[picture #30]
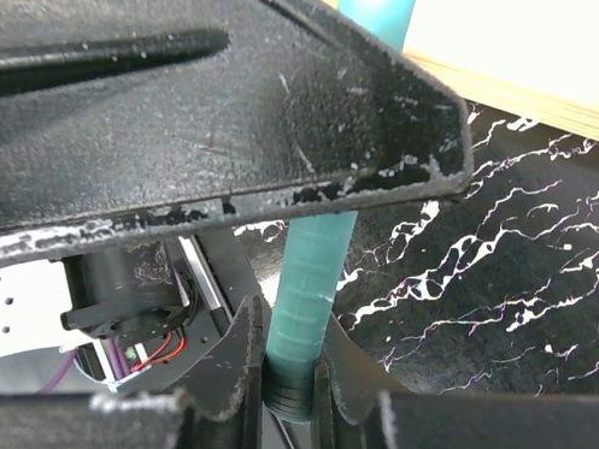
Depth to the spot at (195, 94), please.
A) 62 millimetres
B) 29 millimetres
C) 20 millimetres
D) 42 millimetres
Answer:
A
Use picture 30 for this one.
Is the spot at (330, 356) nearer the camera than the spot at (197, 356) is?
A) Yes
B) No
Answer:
A
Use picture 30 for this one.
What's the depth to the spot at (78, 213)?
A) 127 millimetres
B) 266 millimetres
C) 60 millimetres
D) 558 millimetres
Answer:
C
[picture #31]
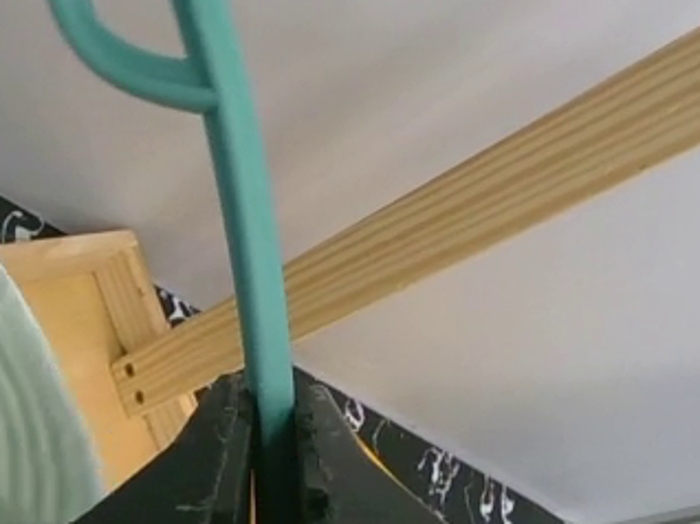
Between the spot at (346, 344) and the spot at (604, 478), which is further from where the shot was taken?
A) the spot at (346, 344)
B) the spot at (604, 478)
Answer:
B
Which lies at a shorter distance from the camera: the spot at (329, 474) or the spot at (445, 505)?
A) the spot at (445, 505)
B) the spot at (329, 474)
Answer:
B
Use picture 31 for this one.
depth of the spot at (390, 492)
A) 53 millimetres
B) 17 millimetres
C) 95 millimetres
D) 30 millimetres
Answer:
C
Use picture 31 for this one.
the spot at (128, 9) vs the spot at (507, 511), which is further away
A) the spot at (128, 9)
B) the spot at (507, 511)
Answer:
B
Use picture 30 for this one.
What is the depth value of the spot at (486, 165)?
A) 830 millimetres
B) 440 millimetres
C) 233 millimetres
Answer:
B
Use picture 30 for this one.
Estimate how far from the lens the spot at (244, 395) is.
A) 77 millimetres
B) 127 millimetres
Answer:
A
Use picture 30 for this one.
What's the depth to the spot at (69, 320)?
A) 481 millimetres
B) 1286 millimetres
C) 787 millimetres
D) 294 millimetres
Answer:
D
